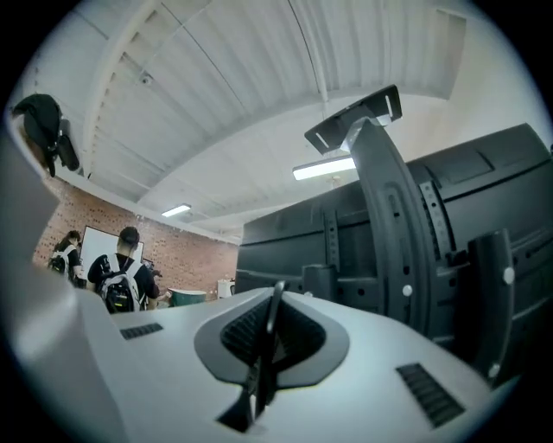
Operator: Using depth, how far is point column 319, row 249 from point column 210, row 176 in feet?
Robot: 7.5 feet
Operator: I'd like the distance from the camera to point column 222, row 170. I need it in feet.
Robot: 6.3 feet
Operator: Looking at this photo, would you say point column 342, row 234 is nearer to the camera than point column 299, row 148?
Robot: yes
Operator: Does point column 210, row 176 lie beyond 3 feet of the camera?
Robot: yes
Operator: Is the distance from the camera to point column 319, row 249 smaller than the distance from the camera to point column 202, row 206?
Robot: yes
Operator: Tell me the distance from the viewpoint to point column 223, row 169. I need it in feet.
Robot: 6.3 feet
